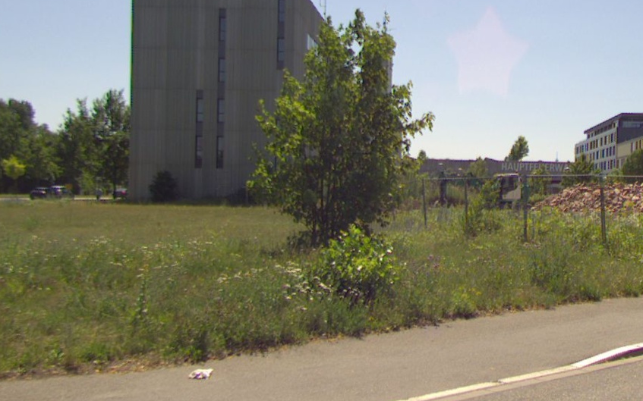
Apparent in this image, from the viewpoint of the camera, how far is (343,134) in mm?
17717

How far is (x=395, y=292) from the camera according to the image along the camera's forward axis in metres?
9.16

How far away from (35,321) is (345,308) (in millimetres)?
3061

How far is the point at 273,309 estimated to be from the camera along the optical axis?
803cm

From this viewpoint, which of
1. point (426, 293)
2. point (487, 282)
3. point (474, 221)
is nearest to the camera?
point (426, 293)

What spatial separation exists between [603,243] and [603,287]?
5.82 metres

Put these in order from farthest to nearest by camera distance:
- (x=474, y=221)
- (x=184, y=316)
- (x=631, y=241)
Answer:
(x=474, y=221), (x=631, y=241), (x=184, y=316)

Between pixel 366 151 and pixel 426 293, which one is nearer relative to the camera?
pixel 426 293

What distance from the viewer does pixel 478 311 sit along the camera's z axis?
9.26 metres

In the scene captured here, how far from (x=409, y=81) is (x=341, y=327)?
9716mm

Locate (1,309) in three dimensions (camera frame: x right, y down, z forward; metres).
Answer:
(-3.34, 1.11, 8.53)

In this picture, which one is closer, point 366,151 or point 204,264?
point 204,264

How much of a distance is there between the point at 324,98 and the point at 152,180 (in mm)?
65172

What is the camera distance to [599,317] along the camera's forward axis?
29.5 feet

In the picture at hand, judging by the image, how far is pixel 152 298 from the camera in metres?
7.98

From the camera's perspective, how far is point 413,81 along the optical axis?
55.6ft

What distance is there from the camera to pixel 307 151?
16845mm

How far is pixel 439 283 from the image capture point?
10.7m

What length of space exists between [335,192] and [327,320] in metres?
8.44

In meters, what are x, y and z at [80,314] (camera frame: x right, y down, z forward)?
(-2.53, 1.17, 8.50)

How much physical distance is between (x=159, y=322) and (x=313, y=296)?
172cm

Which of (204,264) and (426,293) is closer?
(426,293)

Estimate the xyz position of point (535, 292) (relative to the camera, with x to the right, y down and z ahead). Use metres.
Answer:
(2.95, 1.23, 10.08)
